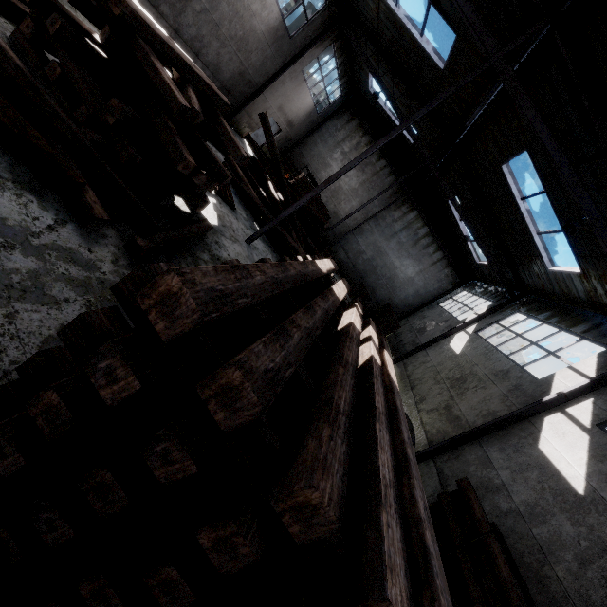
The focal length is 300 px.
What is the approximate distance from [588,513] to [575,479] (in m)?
0.74

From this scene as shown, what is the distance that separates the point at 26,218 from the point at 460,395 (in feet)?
38.6

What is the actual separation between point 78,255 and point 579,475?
918 centimetres

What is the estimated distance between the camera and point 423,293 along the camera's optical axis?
76.5 feet

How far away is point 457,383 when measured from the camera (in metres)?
11.2

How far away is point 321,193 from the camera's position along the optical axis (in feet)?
77.7

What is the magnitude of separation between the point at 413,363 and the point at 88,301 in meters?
14.5

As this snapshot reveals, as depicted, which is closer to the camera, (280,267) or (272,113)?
(280,267)

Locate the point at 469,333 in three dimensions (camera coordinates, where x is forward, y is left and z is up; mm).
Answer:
(14500, -7952, -1427)

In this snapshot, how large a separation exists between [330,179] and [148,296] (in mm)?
7463

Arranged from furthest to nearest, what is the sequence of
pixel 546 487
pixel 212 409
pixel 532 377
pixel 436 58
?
pixel 436 58 > pixel 532 377 > pixel 546 487 > pixel 212 409

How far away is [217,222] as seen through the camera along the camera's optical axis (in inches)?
301

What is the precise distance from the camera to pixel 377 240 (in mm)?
23375

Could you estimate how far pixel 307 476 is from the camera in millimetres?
1320

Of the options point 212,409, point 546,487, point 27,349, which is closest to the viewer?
point 212,409

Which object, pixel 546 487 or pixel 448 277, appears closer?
pixel 546 487

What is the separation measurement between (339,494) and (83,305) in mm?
3150

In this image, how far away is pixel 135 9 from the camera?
409cm

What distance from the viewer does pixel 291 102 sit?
18406 mm

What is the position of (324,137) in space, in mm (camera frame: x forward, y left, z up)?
(22953, -1614, 12588)

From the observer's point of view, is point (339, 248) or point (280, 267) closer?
point (280, 267)

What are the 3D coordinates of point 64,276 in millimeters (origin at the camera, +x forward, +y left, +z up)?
(3158, 2492, 281)

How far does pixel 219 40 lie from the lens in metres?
11.9
